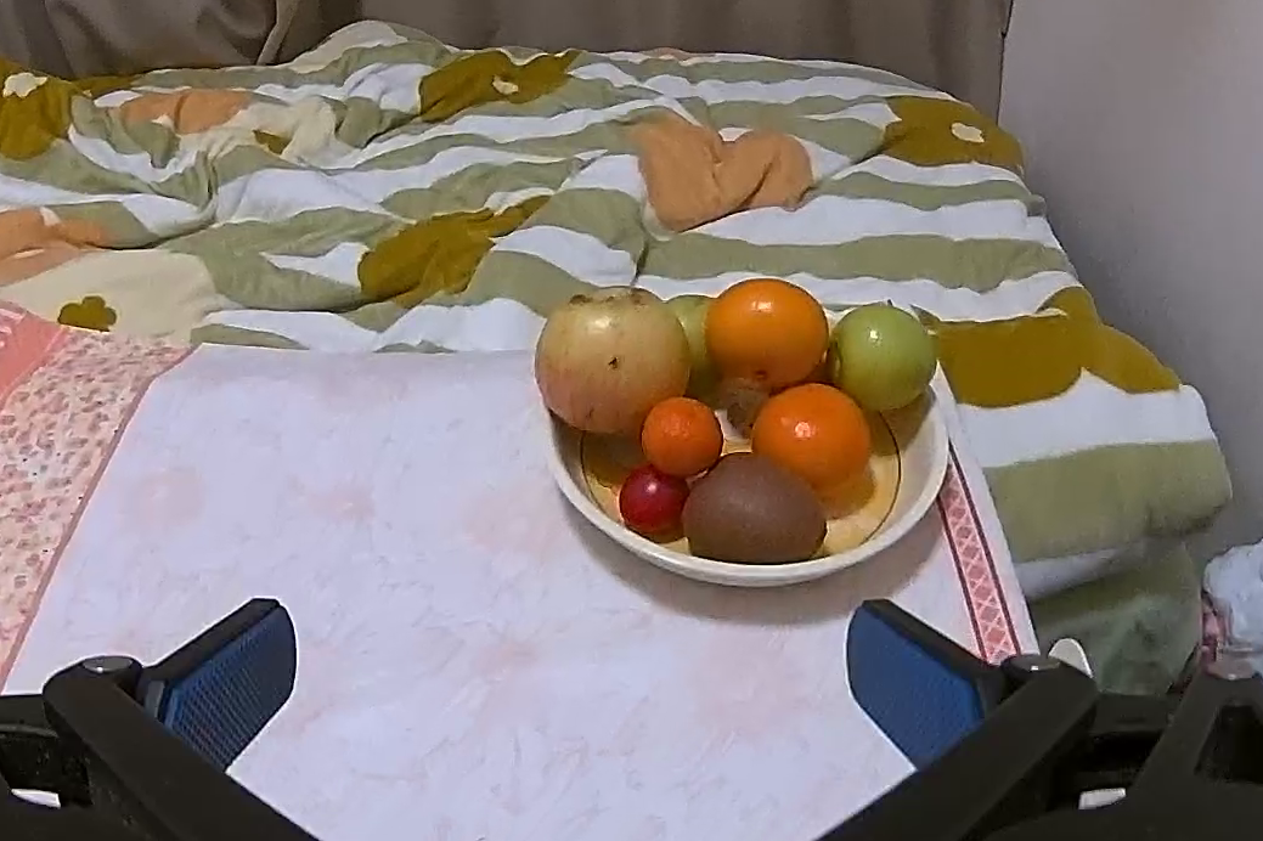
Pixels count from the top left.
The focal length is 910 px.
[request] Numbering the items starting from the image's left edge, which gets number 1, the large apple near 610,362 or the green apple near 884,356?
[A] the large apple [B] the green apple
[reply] [A] the large apple
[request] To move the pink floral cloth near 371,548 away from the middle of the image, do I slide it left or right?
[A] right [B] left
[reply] [B] left
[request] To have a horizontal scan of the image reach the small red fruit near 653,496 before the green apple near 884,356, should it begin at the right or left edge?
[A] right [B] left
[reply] [B] left
